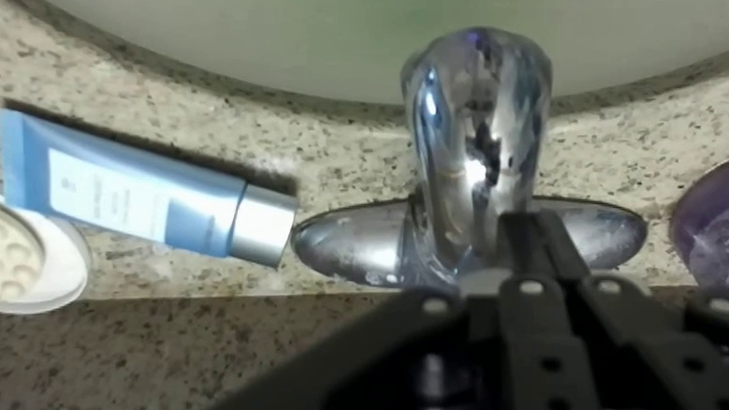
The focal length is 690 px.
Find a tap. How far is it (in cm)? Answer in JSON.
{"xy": [478, 77], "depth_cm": 18.5}
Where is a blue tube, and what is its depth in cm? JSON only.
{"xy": [80, 178], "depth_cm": 27.4}
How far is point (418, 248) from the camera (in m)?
0.266
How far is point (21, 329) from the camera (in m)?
0.342
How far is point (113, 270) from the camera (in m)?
0.338
